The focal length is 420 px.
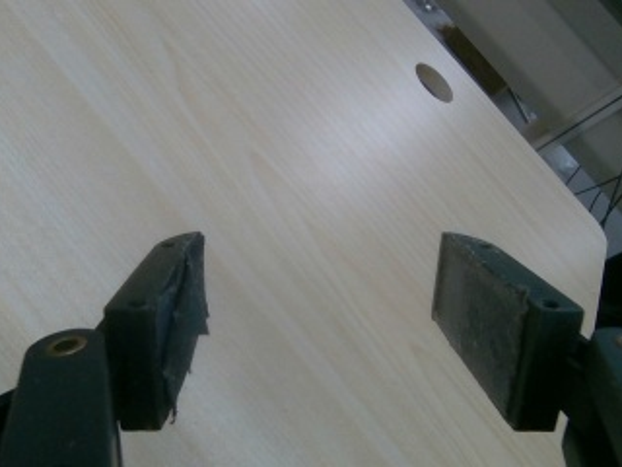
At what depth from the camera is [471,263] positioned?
9.3cm

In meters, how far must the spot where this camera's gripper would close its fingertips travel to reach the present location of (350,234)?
0.154

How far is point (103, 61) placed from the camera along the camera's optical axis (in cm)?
21.9

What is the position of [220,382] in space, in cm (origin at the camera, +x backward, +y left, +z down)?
(-17.8, 3.9, 6.4)

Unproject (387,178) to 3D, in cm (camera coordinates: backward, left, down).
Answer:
(-31.4, -5.6, -4.1)

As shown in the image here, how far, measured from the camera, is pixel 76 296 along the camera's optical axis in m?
0.160

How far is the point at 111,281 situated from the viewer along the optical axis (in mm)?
171

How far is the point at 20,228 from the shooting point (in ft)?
0.524

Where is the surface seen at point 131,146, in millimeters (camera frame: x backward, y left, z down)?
(-205, 90, -43)

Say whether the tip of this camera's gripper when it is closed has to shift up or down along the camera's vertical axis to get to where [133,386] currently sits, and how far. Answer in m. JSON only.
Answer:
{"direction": "down", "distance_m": 0.019}

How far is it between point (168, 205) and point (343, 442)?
0.140 meters

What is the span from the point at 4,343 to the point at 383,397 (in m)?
0.174

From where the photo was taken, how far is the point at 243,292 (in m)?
0.204

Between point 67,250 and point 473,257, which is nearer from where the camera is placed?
point 473,257

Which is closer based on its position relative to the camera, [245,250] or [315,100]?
[245,250]

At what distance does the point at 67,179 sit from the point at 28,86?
5.2 cm

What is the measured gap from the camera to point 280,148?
10.39 inches

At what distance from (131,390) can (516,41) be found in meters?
1.179

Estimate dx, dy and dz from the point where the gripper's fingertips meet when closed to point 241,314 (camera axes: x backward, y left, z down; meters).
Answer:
(-0.086, 0.034, 0.032)

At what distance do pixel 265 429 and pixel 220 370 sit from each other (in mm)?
31

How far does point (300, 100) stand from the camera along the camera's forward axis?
0.974ft

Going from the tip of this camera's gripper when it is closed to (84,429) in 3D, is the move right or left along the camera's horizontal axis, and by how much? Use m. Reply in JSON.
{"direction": "left", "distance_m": 0.027}

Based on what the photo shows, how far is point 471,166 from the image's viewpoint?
39.3 cm

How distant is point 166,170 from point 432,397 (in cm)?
19.1

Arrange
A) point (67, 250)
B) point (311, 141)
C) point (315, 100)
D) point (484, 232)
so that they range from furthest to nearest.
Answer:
point (484, 232) → point (315, 100) → point (311, 141) → point (67, 250)

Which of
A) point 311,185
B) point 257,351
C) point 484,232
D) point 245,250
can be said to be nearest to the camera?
point 257,351

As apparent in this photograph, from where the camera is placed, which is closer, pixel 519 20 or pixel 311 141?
pixel 311 141
